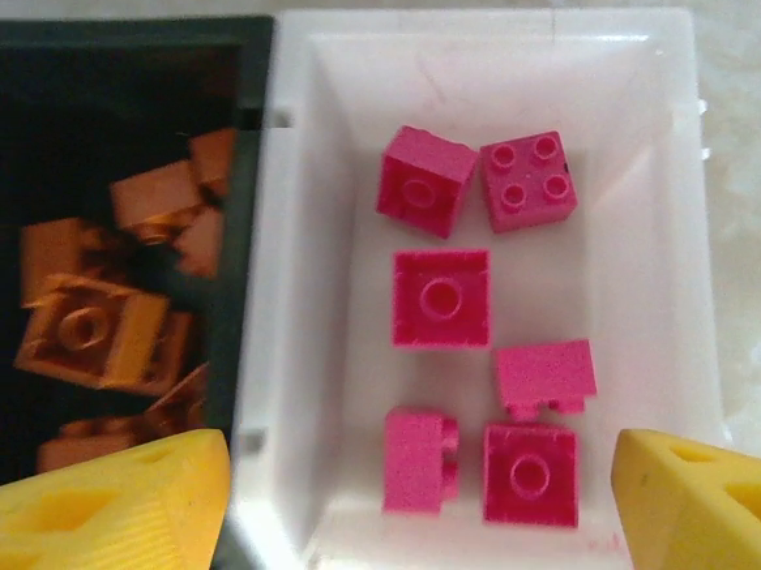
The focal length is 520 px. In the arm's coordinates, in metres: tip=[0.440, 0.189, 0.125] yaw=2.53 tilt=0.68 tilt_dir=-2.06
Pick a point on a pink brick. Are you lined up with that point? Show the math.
Pink brick: at (529, 185)
Spot straight below the gripper: (443, 422)
Gap right in the image ≈ 0.033 m
Gap up in the image ≈ 0.085 m
Image right, in the arm's axes = (cos(yaw), sin(yaw)) = (cos(2.53), sin(2.53)) = (-0.819, 0.574)
Image up, in the arm's axes = (-sin(yaw), cos(yaw)) = (-0.574, -0.819)
Move = gap right × image right + gap up × image up = 0.033 × (-0.819, 0.574) + 0.085 × (-0.574, -0.819) = (-0.076, -0.051) m
Target = tip + move = (0.440, 0.189) + (-0.076, -0.051) = (0.364, 0.138) m
Length of the move = √((-0.076)² + (-0.051)²) = 0.092 m
Lined up (within 0.02 m)? 0.092 ≥ 0.02, so no
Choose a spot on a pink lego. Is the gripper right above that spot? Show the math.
Pink lego: at (427, 168)
Spot straight below the gripper: (443, 422)
Gap right in the image ≈ -0.005 m
Gap up in the image ≈ 0.087 m
Image right, in the arm's axes = (cos(yaw), sin(yaw)) = (cos(2.53), sin(2.53)) = (-0.819, 0.574)
Image up, in the arm's axes = (-sin(yaw), cos(yaw)) = (-0.574, -0.819)
Move = gap right × image right + gap up × image up = -0.005 × (-0.819, 0.574) + 0.087 × (-0.574, -0.819) = (-0.046, -0.074) m
Target = tip + move = (0.440, 0.189) + (-0.046, -0.074) = (0.394, 0.115) m
Length of the move = √((-0.046)² + (-0.074)²) = 0.087 m
Lined up (within 0.02 m)? 0.087 ≥ 0.02, so no
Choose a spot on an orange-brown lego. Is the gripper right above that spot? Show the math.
Orange-brown lego: at (158, 201)
Spot straight below the gripper: (443, 422)
Gap right in the image ≈ -0.107 m
Gap up in the image ≈ 0.079 m
Image right, in the arm's axes = (cos(yaw), sin(yaw)) = (cos(2.53), sin(2.53)) = (-0.819, 0.574)
Image up, in the arm's axes = (-sin(yaw), cos(yaw)) = (-0.574, -0.819)
Move = gap right × image right + gap up × image up = -0.107 × (-0.819, 0.574) + 0.079 × (-0.574, -0.819) = (0.042, -0.126) m
Target = tip + move = (0.440, 0.189) + (0.042, -0.126) = (0.482, 0.063) m
Length of the move = √(0.042² + (-0.126)²) = 0.133 m
Lined up (within 0.02 m)? 0.133 ≥ 0.02, so no
